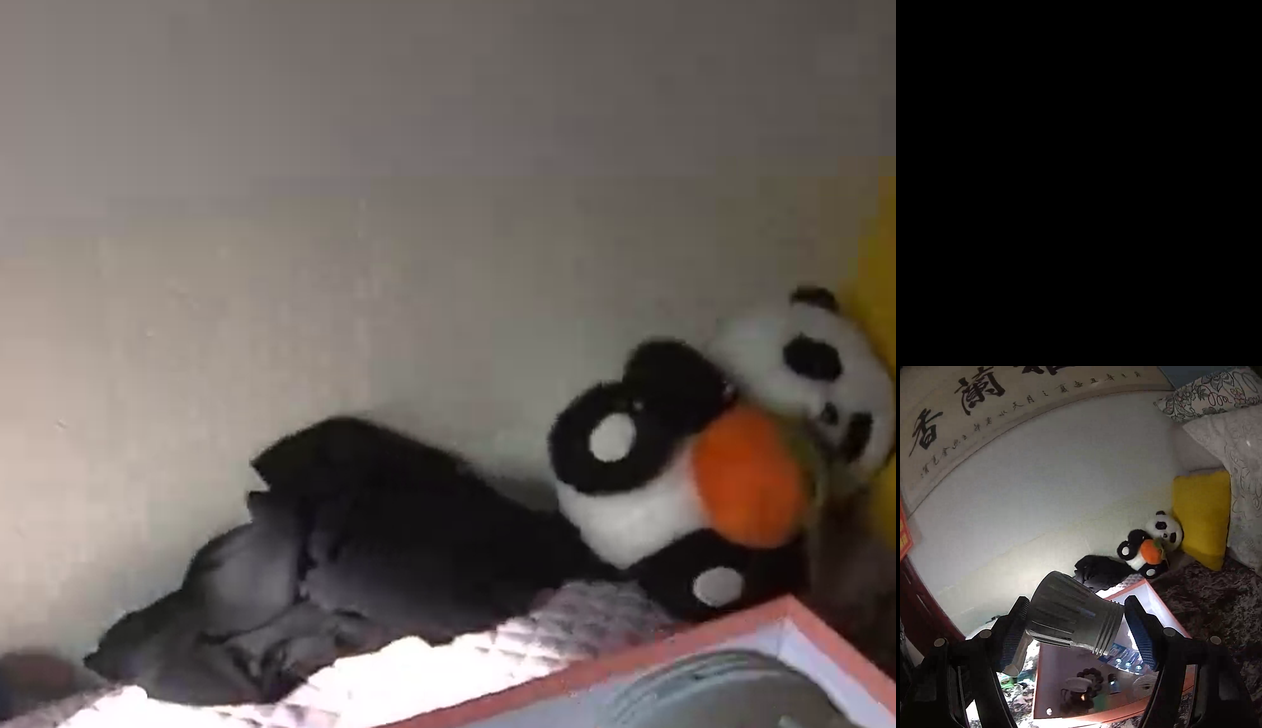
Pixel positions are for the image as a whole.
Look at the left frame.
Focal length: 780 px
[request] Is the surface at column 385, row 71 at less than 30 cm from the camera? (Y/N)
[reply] N.
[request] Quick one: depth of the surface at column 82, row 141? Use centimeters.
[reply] The z-distance from the camera to the surface at column 82, row 141 is 57.1 cm.
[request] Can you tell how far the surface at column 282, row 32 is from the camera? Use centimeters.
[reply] In camera coordinates, the surface at column 282, row 32 has a depth of 60.1 cm.
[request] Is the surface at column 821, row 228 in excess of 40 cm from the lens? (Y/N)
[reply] Y.
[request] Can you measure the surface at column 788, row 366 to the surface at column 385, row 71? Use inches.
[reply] Between the surface at column 788, row 366 and the surface at column 385, row 71, the distance is 14.7 in.
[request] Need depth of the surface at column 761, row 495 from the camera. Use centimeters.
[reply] The camera sees the surface at column 761, row 495 at a depth of 58.0 cm.
